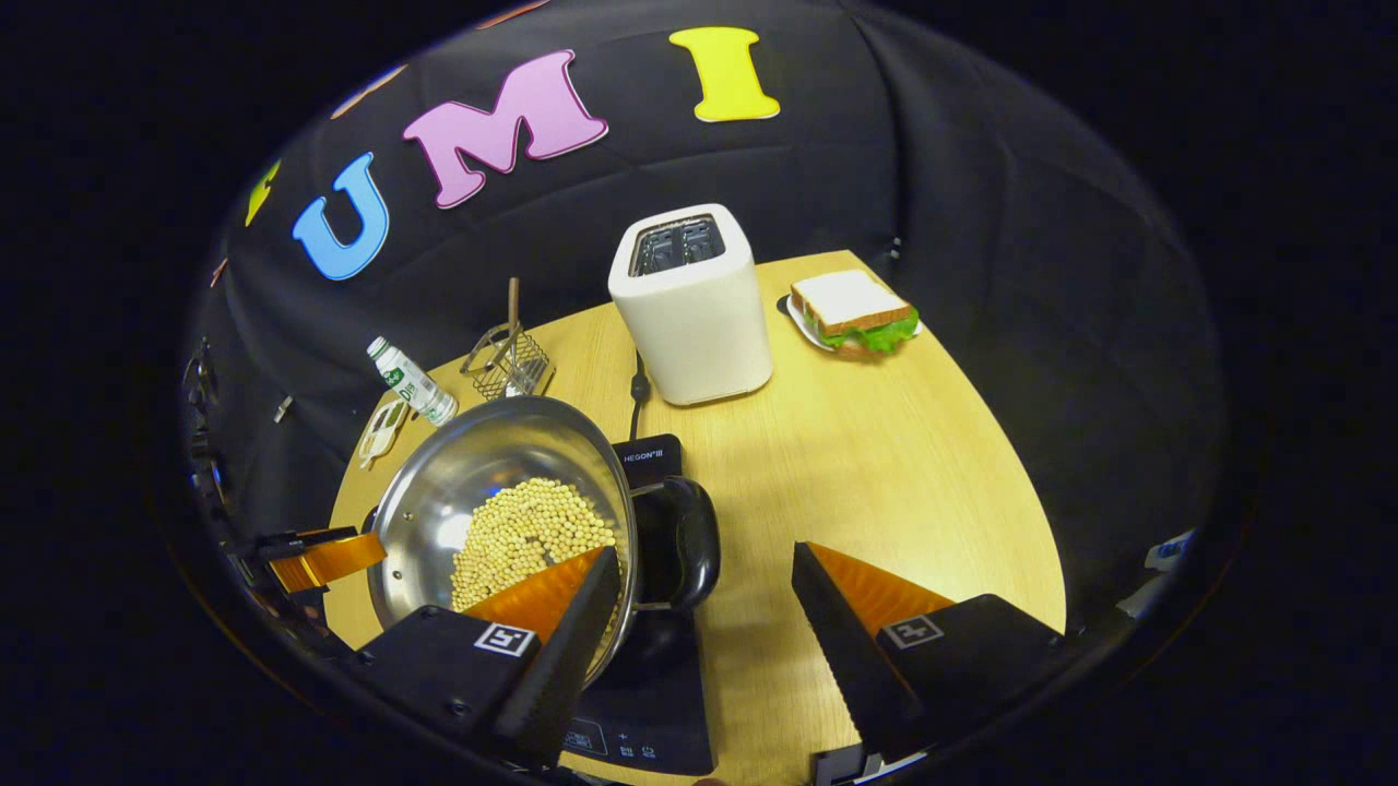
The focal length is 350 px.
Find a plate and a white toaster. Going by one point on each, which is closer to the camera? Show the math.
Plate: pixel (803, 324), depth ≈ 39.0 cm
White toaster: pixel (688, 306), depth ≈ 27.0 cm
Depths: 27.0 < 39.0
Closer: white toaster
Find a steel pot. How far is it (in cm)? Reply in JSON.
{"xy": [459, 491], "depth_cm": 26.2}
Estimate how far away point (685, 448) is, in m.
0.340
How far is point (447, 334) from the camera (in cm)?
67.7
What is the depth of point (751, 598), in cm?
22.5
